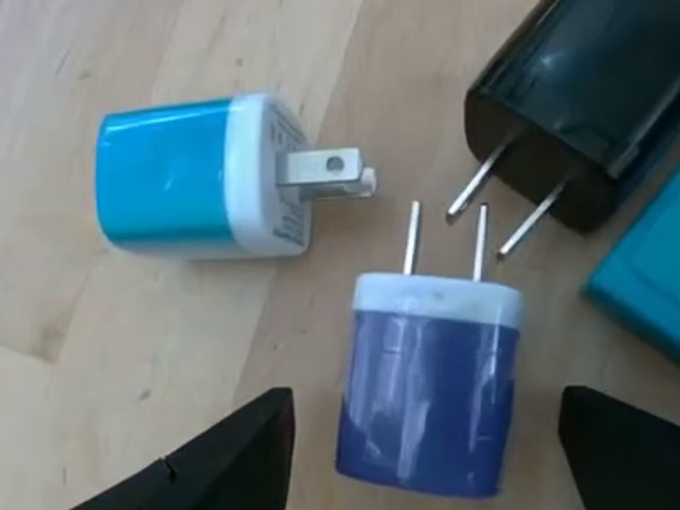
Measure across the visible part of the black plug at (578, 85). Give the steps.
Physical size ≈ 3.1 cm
Endpoints: (514, 34), (661, 152)
Size in the image = √((661 − 514)² + (152 − 34)²) = 189 px
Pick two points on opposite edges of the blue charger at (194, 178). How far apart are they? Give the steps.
Physical size ≈ 5.3 cm
Endpoints: (95, 182), (373, 171)
Size in the image = √((373 − 95)² + (182 − 171)²) = 278 px
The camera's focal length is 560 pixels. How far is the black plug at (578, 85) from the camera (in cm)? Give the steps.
Depth = focal length × physical size ÷ size in the image = 560 × 3.1 ÷ 189 = 9.2 cm
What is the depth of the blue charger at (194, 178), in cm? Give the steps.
Depth = focal length × physical size ÷ size in the image = 560 × 5.3 ÷ 278 = 10.7 cm
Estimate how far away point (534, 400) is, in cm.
11.3
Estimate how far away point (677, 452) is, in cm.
7.5
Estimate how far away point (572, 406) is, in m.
0.10
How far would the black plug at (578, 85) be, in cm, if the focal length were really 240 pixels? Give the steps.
Depth = focal length × physical size ÷ size in the image = 240 × 3.1 ÷ 189 = 3.9 cm
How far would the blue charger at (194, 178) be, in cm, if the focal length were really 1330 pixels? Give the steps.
Depth = focal length × physical size ÷ size in the image = 1330 × 5.3 ÷ 278 = 25.4 cm
